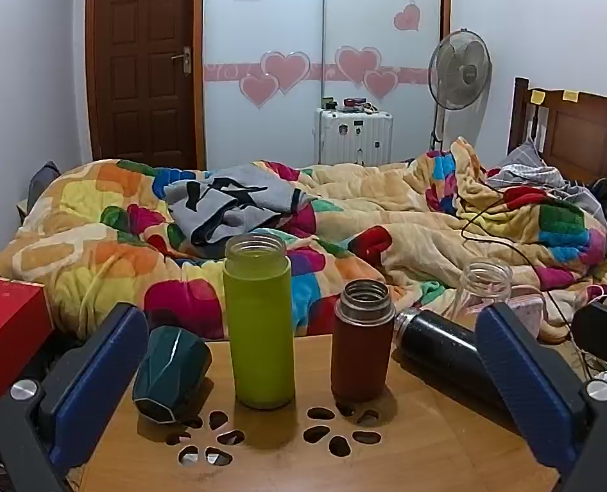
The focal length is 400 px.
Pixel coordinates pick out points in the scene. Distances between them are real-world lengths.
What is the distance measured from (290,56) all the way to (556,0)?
149.4cm

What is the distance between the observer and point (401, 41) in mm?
2127

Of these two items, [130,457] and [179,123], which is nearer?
[130,457]

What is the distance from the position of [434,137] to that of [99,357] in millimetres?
2462

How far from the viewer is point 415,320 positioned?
0.440 metres

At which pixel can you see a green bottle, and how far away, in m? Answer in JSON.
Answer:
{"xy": [259, 322], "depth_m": 0.344}

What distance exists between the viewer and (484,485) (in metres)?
0.285

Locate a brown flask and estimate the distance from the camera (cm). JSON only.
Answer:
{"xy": [362, 341], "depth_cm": 36.3}

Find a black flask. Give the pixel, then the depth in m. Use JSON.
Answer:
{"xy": [447, 360], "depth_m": 0.397}

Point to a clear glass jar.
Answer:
(486, 287)

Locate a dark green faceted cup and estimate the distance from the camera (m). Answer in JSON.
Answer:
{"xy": [171, 381], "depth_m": 0.350}

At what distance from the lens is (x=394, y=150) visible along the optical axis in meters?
2.407

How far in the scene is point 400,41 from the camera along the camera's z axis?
212.5 cm

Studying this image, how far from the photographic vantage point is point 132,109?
2.590 meters

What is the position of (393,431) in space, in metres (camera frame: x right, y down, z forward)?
(0.089, 0.190, 0.360)

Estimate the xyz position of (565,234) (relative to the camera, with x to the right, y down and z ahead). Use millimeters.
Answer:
(626, -7, 795)

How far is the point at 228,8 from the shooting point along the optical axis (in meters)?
1.918

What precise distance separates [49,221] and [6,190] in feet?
3.734

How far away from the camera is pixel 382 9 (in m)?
2.024

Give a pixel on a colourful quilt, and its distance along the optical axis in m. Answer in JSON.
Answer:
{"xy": [312, 223], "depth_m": 0.952}

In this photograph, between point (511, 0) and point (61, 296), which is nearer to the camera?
point (61, 296)

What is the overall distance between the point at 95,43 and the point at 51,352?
2610mm

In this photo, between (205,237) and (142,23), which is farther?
(142,23)
